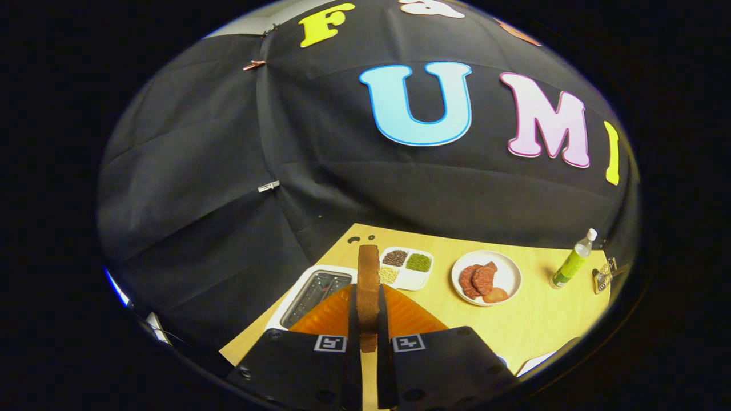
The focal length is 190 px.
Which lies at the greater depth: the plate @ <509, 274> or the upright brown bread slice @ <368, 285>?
the plate
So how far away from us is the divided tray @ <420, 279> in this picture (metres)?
~0.450 metres
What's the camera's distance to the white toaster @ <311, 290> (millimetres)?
~296 millimetres
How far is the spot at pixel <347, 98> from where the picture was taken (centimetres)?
~50.9 centimetres
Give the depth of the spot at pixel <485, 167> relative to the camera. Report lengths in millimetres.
~469 millimetres
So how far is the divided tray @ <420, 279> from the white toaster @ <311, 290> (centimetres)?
~28.3 centimetres
